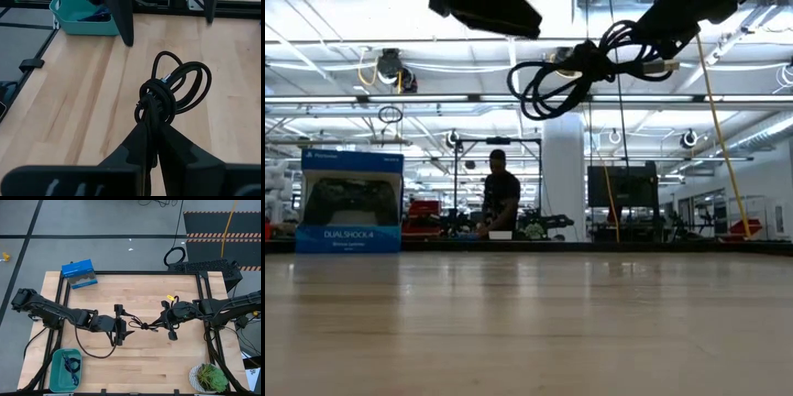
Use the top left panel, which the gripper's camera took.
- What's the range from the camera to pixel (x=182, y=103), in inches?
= 6.0
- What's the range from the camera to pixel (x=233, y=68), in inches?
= 16.1
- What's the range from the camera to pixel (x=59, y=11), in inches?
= 19.3
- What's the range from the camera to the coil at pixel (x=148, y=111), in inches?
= 4.5
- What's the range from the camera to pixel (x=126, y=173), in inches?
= 1.4
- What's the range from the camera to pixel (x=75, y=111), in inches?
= 14.1
